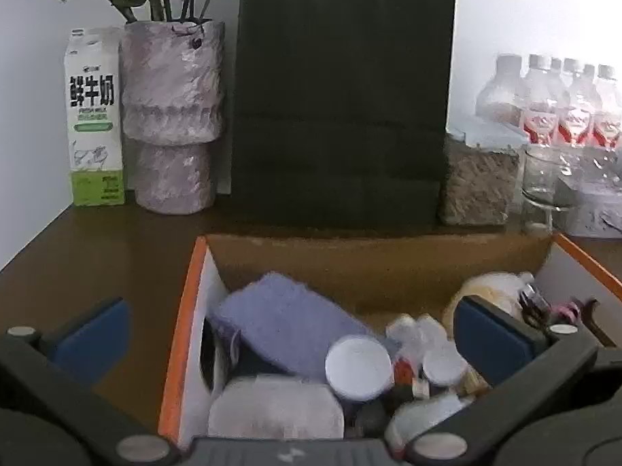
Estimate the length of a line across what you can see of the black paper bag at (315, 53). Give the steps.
Real size ≈ 24.7 cm
Opposite edges: (237, 48), (450, 62)
Apparent size = √((450 − 237)² + (62 − 48)²) = 213 px
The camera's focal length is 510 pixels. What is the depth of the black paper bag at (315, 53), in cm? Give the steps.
Depth = focal length × real size / apparent size = 510 × 24.7 / 213 = 59.1 cm
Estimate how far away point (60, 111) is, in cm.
71.1
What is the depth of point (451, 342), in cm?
34.0
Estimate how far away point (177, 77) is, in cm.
57.3
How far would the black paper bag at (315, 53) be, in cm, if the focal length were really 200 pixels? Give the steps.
Depth = focal length × real size / apparent size = 200 × 24.7 / 213 = 23.2 cm
